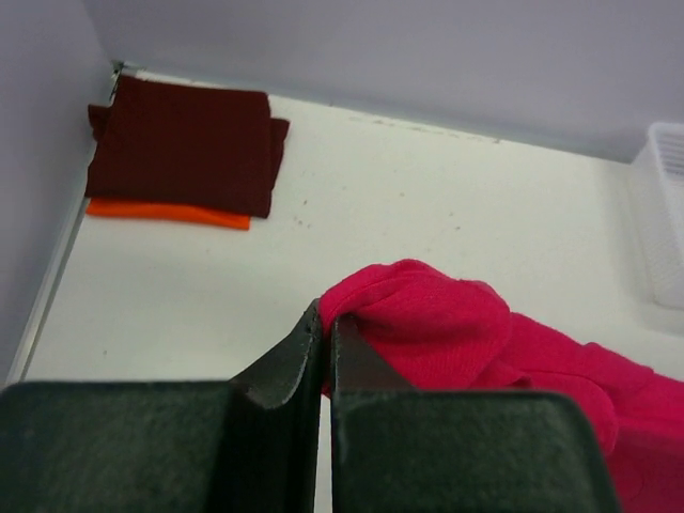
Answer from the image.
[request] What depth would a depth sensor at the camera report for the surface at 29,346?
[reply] about 52.2 centimetres
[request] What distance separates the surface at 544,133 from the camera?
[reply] about 80.2 centimetres
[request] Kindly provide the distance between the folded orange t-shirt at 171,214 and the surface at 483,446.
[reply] about 62.7 centimetres
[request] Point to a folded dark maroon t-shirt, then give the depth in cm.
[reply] 187,148, 61.2 centimetres
